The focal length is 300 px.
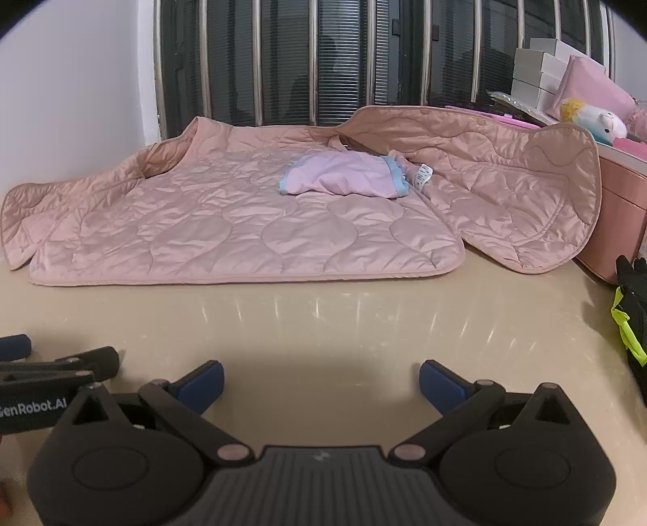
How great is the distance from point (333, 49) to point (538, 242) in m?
0.65

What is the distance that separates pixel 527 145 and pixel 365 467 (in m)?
0.48

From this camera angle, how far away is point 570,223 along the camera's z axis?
0.25 m

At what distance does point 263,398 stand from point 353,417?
1.88 inches

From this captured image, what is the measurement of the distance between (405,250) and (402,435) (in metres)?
0.16

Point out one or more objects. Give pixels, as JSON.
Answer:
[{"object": "pink box", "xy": [618, 226]}]

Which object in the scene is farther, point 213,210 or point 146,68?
point 146,68

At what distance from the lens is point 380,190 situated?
0.35 m

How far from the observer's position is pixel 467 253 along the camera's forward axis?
26.6cm

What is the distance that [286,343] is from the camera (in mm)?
181

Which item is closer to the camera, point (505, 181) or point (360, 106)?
point (505, 181)

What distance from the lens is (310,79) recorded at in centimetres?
57.0

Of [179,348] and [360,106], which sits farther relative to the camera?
[360,106]

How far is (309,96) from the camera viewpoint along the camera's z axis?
0.60 m

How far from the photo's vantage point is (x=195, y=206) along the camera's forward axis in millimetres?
344

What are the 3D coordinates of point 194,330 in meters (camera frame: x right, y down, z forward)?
(-0.086, 0.025, 0.188)

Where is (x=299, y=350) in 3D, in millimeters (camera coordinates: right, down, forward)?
(-14, 34, 177)

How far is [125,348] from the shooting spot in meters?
0.17
